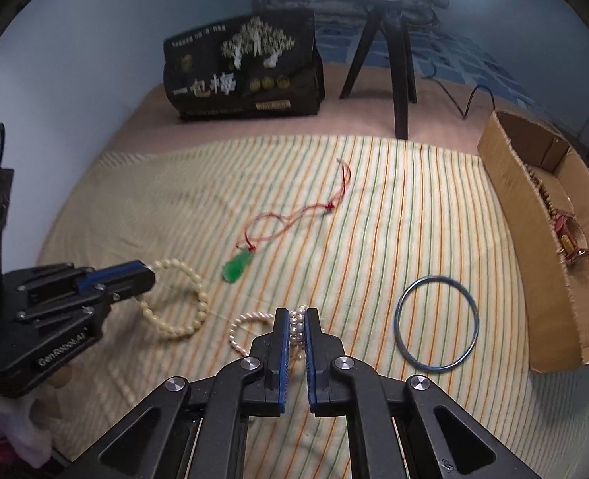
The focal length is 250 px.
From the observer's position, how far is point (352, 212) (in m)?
0.204

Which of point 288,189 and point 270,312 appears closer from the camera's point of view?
point 270,312

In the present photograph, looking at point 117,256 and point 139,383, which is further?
point 117,256

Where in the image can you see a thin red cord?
[301,215]

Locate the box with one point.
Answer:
(512, 211)

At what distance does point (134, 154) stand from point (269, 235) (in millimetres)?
305

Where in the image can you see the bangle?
[436,324]

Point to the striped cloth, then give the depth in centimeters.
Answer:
(381,211), 20.0 centimeters

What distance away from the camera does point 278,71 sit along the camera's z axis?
253 mm

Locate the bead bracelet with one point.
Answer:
(178, 298)

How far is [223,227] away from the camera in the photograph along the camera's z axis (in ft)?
0.711

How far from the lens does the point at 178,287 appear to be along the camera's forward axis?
0.193m

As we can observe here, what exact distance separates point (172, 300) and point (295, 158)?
0.184 m

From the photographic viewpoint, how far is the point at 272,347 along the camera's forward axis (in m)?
0.087

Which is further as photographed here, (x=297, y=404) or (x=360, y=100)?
(x=360, y=100)

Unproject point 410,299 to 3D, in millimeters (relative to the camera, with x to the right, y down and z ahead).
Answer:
(84, 42, 159)

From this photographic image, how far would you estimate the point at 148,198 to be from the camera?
0.259m

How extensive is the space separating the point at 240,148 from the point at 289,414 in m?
0.272

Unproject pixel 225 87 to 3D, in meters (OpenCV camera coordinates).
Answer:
(-0.093, -0.209, 0.279)

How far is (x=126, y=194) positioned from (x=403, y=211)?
33.4 cm

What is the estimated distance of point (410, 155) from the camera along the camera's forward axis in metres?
0.230

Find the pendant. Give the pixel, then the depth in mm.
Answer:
(237, 267), 192 mm

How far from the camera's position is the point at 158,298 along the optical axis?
190 mm
